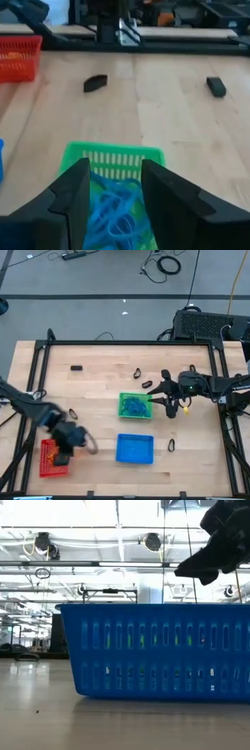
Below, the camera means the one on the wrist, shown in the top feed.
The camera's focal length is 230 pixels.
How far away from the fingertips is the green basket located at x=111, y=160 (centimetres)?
About 17.2 centimetres.
